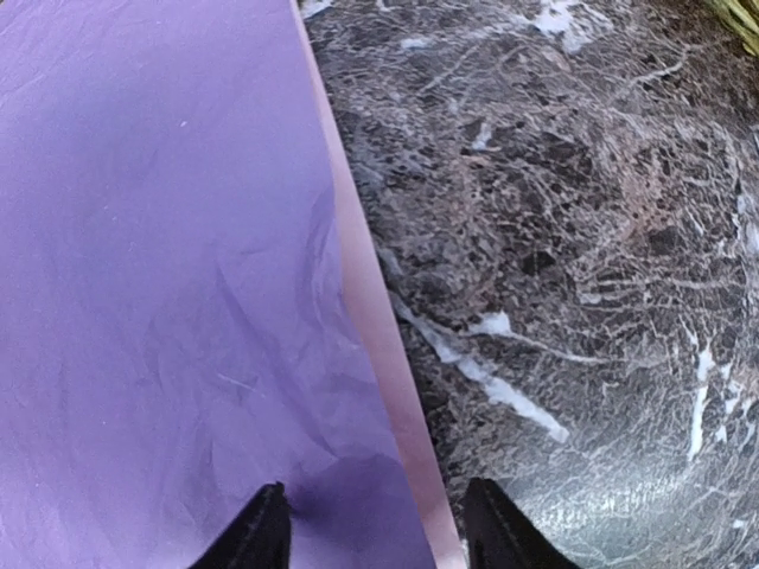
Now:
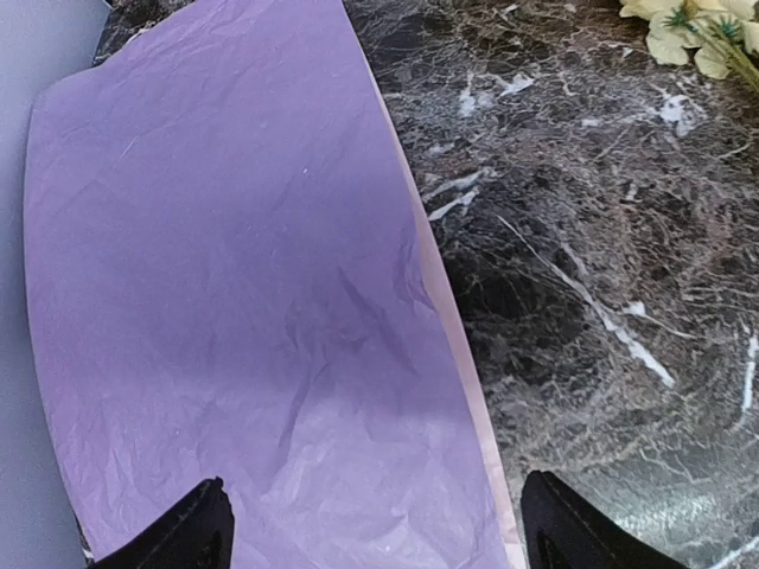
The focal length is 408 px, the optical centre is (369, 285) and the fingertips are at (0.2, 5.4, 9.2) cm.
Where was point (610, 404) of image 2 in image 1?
[456, 475]
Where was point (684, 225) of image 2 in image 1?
[581, 182]
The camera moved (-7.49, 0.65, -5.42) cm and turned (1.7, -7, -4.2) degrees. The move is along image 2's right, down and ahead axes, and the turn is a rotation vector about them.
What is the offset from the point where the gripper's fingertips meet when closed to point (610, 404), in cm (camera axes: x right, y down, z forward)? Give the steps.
Same point in image 1: (456, 475)
Lens distortion: too large to triangulate
Estimated depth ≈ 15.6 cm
Right of the camera ≈ 10.8 cm
Down from the camera ≈ 5.3 cm
Offset = (right, down, depth) − fingertips = (10.8, 5.3, 15.6) − (0.2, 5.4, 9.2) = (10.6, -0.1, 6.4) cm
Between the fingers? no
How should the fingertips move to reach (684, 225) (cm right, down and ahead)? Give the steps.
Same point in image 1: (581, 182)
Lens distortion: too large to triangulate
Estimated depth ≈ 15.6 cm
Right of the camera ≈ 15.4 cm
Down from the camera ≈ -2.9 cm
Offset = (right, down, depth) − fingertips = (15.4, -2.9, 15.6) − (0.2, 5.4, 9.2) = (15.2, -8.3, 6.4) cm
Between the fingers? no
